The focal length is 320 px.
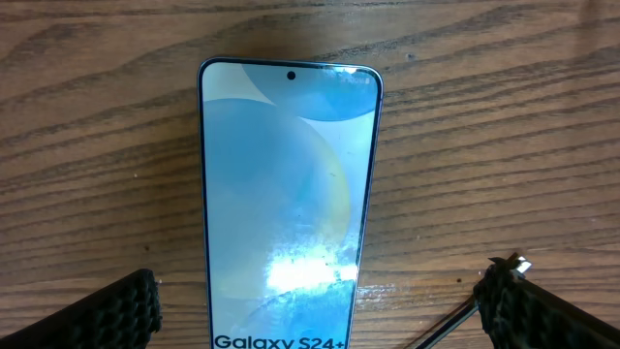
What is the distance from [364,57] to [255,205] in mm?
80

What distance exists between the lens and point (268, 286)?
159 mm

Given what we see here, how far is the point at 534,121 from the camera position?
146mm

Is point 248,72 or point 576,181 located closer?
point 248,72

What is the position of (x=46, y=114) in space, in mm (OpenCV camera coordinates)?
(-115, -26, 135)

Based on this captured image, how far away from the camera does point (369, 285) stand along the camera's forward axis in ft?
0.560

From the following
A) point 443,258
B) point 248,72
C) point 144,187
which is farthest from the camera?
point 443,258

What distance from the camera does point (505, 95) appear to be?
14.1 centimetres

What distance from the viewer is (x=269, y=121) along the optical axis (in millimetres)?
132

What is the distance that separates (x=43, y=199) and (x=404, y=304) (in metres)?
0.191

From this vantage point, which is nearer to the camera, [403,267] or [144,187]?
[144,187]

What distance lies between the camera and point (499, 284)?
87 millimetres

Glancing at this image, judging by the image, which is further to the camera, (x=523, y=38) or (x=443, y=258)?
(x=443, y=258)

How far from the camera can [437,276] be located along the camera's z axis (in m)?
0.171

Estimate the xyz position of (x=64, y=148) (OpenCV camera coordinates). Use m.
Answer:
(-0.111, -0.012, 0.140)

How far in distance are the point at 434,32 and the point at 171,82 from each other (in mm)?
113

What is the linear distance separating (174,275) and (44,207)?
69 mm

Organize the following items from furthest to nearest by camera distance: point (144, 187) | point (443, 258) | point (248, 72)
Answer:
point (443, 258) > point (144, 187) > point (248, 72)

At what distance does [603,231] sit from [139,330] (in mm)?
217

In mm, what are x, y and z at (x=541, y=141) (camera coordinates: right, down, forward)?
(110, -16, 149)

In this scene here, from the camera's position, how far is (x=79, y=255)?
0.515 ft

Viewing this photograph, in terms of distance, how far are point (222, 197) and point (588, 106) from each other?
17.4 cm

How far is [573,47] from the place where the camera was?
0.136 meters
